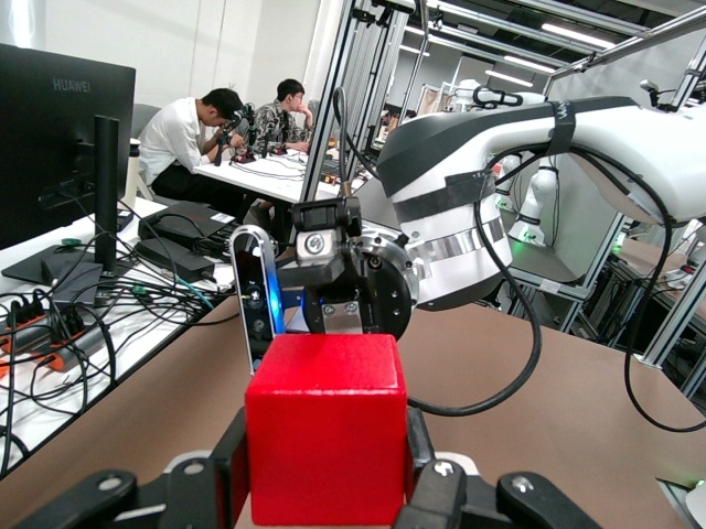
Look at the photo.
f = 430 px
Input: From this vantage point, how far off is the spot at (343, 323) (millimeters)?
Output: About 326 mm from the camera.
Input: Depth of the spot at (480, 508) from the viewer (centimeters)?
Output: The depth is 10.5 cm.
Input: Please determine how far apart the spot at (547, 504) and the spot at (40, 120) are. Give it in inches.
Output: About 37.0 in, straight-line.
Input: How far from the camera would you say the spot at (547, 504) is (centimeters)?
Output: Close to 9.8 cm.
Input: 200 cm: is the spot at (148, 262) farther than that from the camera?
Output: No
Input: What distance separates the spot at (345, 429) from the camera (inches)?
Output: 5.1 in.
